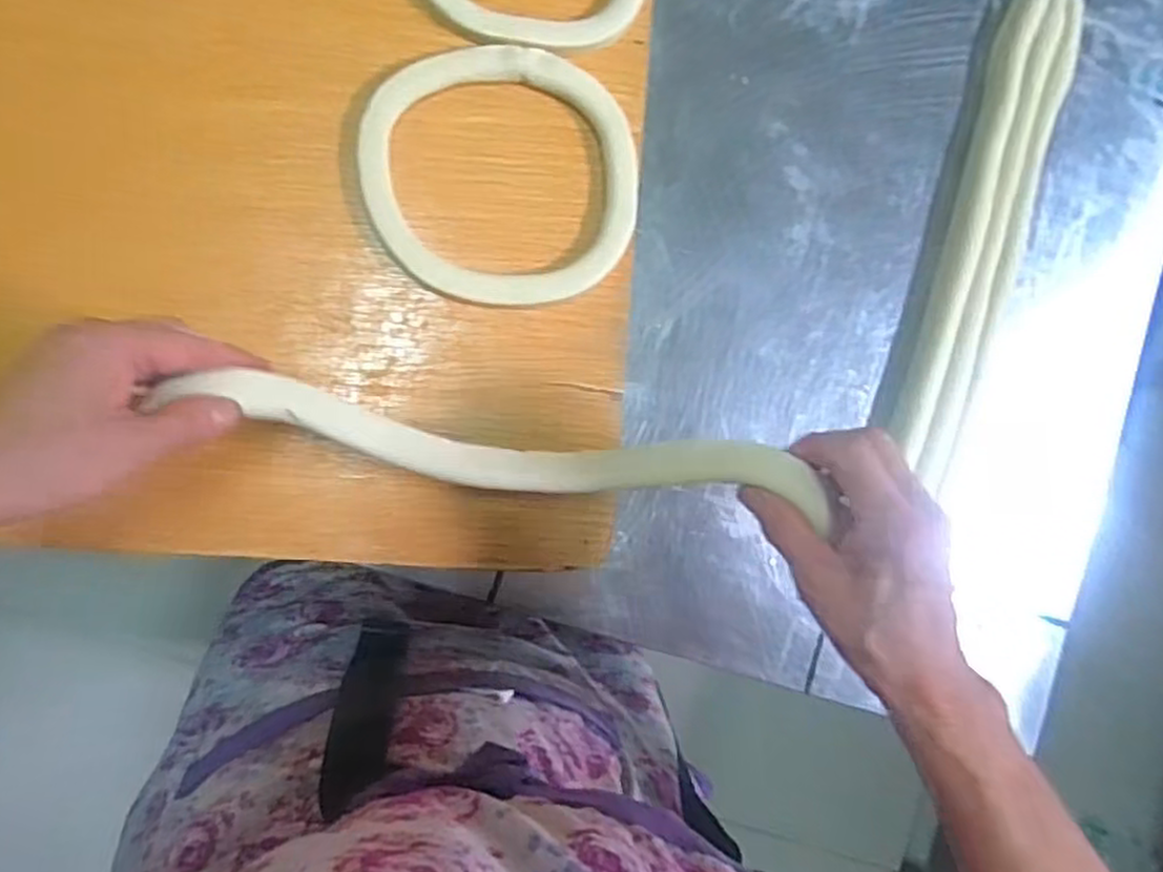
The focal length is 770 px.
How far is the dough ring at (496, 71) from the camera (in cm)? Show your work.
Opposite edges: (354, 170), (639, 170)
Real size ≈ 18.5 cm
Apparent size = 639 - 354 = 285 px
Depth = focal length · real size / apparent size = 770 · 18.5 / 285 = 50.0 cm
